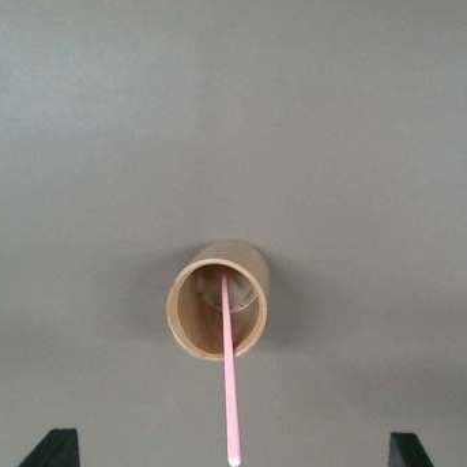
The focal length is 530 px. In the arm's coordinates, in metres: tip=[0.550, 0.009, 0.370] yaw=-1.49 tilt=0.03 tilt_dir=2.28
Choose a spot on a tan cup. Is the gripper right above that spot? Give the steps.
Tan cup: at (194, 307)
Going straight down, the gripper lands at: (265, 279)
Offset right in the image ≈ -0.066 m
Offset up in the image ≈ -0.031 m
Image right, in the arm's axes = (cos(yaw), sin(yaw)) = (cos(-1.49), sin(-1.49)) = (0.081, -0.997)
Image up, in the arm's axes = (-sin(yaw), cos(yaw)) = (0.997, 0.081)
Move = offset right × image right + offset up × image up = -0.066 × (0.081, -0.997) + (-0.031) × (0.997, 0.081) = (-0.036, 0.063) m
New position = tip + move = (0.550, 0.009) + (-0.036, 0.063) = (0.514, 0.072) m
Length of the move = √((-0.036)² + 0.063²) = 0.073 m
Lined up (within 0.02 m)? 0.073 ≥ 0.02, so no
